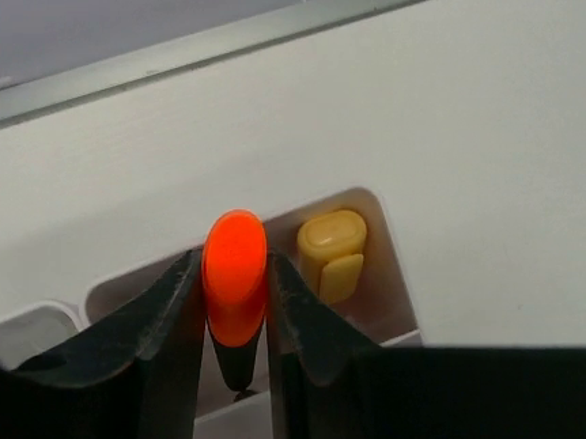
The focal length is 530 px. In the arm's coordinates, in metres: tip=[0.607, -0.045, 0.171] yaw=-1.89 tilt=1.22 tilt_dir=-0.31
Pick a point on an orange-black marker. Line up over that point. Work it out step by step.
Orange-black marker: pixel (234, 250)
Where the gripper would land: (237, 265)
Gap right in the image ≈ 0.002 m
Gap up in the image ≈ -0.003 m
Image right, in the arm's axes = (cos(yaw), sin(yaw)) = (cos(-1.89), sin(-1.89)) = (-0.314, -0.949)
Image up, in the arm's axes = (-sin(yaw), cos(yaw)) = (0.949, -0.314)
Move = gap right × image right + gap up × image up = 0.002 × (-0.314, -0.949) + (-0.003) × (0.949, -0.314) = (-0.003, -0.001) m
Goal = tip + move = (0.607, -0.045) + (-0.003, -0.001) = (0.604, -0.046) m
Length of the move = √((-0.003)² + (-0.001)²) = 0.003 m
Lined up already (within 0.02 m)? 0.003 < 0.02, so yes
